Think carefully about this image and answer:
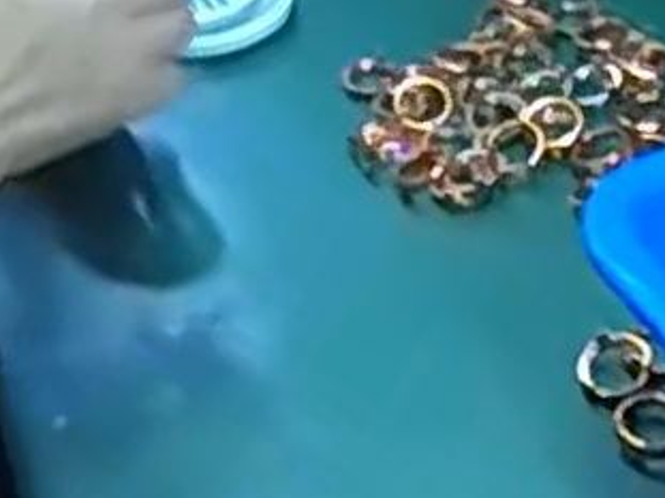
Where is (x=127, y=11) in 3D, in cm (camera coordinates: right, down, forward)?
(-7.9, -9.1, 60.0)

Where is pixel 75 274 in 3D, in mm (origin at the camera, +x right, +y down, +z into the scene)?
(-111, 11, 687)

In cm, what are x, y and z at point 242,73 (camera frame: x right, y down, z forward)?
(-4.6, -8.9, 79.4)

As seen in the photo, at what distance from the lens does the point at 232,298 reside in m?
0.687

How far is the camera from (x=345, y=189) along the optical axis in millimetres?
724

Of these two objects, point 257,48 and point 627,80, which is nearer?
point 627,80

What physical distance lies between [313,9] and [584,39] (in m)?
0.153

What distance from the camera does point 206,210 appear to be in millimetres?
731

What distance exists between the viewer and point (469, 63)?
2.478 feet

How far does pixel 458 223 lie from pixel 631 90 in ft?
0.367

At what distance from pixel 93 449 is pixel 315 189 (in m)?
0.187

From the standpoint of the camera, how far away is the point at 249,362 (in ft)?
2.140

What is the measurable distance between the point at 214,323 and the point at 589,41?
0.776 ft

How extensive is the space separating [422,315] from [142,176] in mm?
168

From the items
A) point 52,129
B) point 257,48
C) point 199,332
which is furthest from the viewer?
point 257,48

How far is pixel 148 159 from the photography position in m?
0.749

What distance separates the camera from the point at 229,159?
75.3cm

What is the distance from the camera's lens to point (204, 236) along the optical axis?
2.364 ft

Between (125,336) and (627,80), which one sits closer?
(125,336)

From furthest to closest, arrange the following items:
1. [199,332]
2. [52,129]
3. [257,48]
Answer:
[257,48] → [199,332] → [52,129]

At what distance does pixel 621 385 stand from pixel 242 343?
16.4 centimetres

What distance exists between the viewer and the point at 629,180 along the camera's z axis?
506 mm
